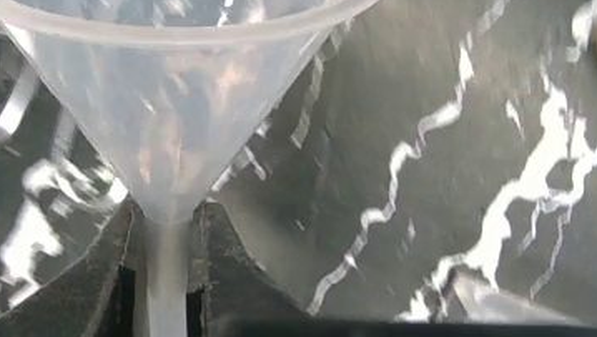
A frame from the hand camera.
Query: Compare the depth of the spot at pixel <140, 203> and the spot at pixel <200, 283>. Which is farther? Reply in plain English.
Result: Of the spot at pixel <140, 203> and the spot at pixel <200, 283>, the camera is farther from the spot at pixel <140, 203>.
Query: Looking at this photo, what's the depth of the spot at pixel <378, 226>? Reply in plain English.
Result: The spot at pixel <378, 226> lies at roughly 25.0 centimeters from the camera.
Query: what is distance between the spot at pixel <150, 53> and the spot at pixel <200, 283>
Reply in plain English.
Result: The actual distance between the spot at pixel <150, 53> and the spot at pixel <200, 283> is close to 3.2 centimeters.
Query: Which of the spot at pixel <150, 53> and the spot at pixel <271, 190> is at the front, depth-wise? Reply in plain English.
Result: Between the spot at pixel <150, 53> and the spot at pixel <271, 190>, the lens is nearest to the spot at pixel <150, 53>.
